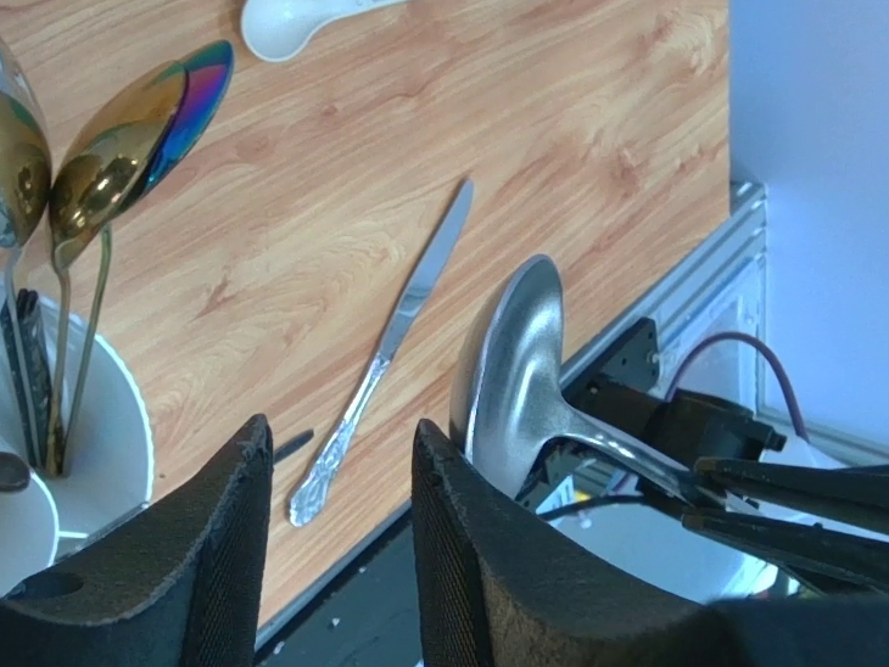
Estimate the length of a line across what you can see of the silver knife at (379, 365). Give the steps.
True size ≈ 22.8 cm
Endpoints: (294, 525), (472, 193)
Size in the image = sqrt((472 - 294)^2 + (525 - 193)^2) = 377 px
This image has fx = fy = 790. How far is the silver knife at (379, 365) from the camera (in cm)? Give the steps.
Distance = focal length * true size / size in the image = 790 * 22.8 / 377 = 47.8 cm
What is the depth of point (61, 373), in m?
0.257
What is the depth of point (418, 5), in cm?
42.6
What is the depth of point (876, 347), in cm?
75.5
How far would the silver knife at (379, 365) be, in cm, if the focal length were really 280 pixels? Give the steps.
Distance = focal length * true size / size in the image = 280 * 22.8 / 377 = 16.9 cm
